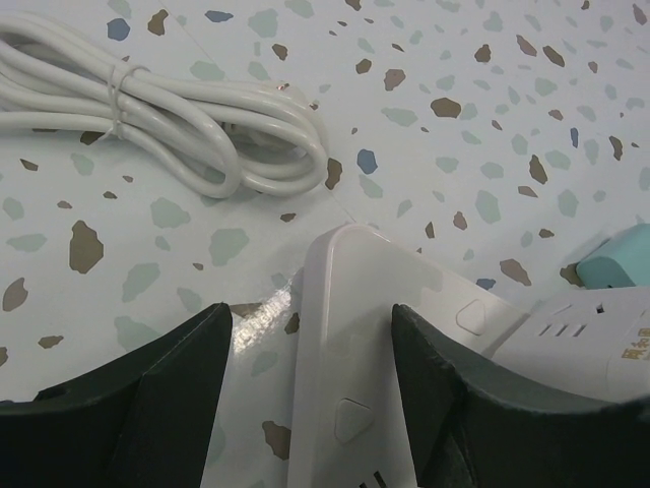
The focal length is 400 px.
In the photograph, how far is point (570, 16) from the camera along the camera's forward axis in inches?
12.22

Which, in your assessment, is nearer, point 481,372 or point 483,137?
point 481,372

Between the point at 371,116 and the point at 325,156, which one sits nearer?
the point at 325,156

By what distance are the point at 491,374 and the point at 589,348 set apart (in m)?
0.08

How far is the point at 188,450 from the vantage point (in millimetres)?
102

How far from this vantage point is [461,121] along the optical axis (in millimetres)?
251

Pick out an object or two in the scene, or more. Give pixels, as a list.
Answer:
- coiled white cable [173,111]

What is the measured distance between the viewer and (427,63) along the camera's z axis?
261mm

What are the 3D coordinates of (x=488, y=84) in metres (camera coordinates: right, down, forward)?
(0.106, -0.110, 0.266)

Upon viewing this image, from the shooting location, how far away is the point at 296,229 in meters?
0.20

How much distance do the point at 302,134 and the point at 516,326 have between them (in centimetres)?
13.1

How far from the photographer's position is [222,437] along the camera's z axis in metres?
0.17

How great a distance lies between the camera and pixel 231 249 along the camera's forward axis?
7.59 inches

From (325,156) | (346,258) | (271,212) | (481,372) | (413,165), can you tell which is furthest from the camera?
(413,165)

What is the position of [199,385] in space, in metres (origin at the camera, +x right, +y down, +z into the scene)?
(-0.037, 0.039, 0.111)

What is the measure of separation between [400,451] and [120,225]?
15.7cm

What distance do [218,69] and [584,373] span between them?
22.8 centimetres

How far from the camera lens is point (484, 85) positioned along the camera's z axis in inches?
10.45
